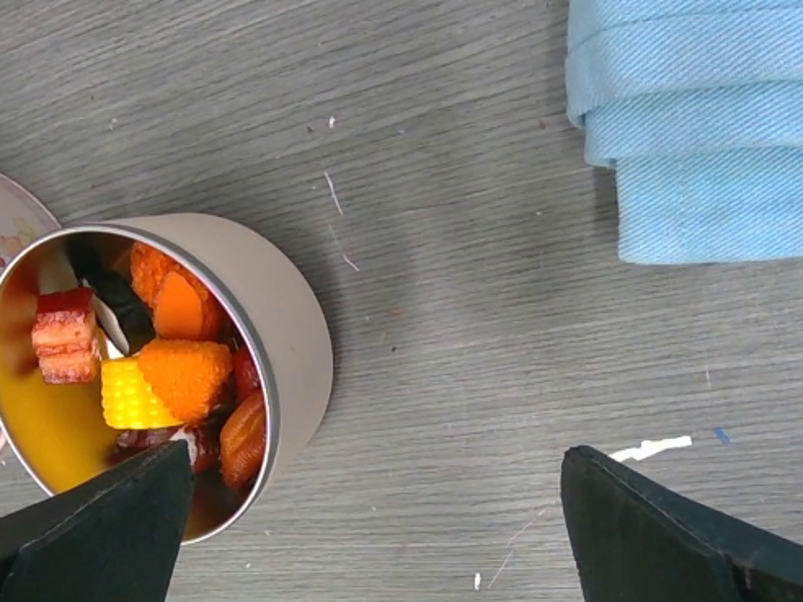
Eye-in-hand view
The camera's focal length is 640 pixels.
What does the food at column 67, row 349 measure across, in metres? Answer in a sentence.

A gripper closing on the food at column 67, row 349 needs an opening of about 0.023 metres.

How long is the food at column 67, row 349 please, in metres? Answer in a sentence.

The overall length of the food at column 67, row 349 works out to 0.034 metres.

